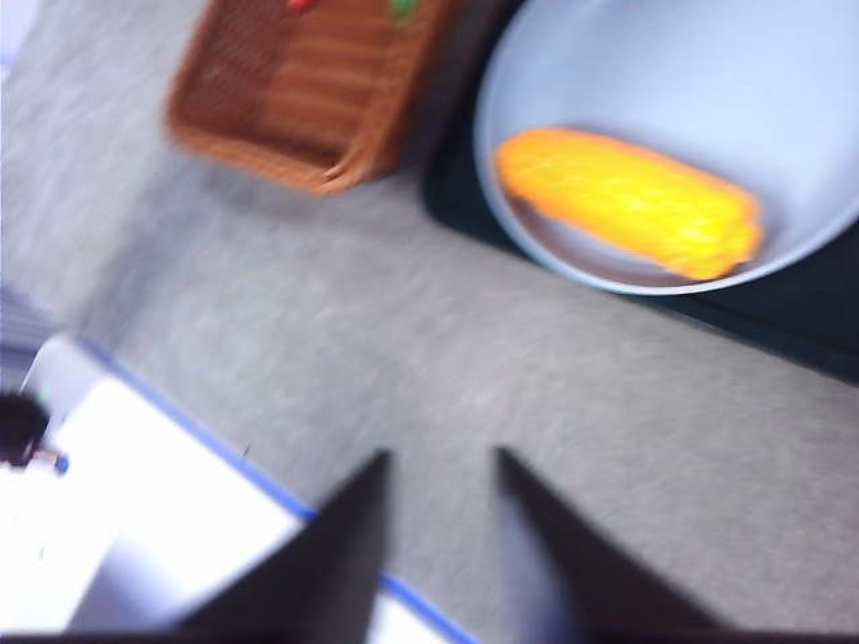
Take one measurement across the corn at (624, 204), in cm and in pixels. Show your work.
True span ≈ 4.6 cm
Opposite edges: (609, 246), (646, 149)
Apparent span = sqrt((646 - 609)^2 + (246 - 149)^2) = 104 px
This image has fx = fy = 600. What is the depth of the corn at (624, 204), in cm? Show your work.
Distance from the camera = focal length * true span / apparent span = 600 * 4.6 / 104 = 26.5 cm
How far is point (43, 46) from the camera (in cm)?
64.8
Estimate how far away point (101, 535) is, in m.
0.446
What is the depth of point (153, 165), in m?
0.512
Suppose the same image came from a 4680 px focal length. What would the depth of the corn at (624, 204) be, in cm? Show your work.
Distance from the camera = focal length * true span / apparent span = 4680 * 4.6 / 104 = 207.0 cm
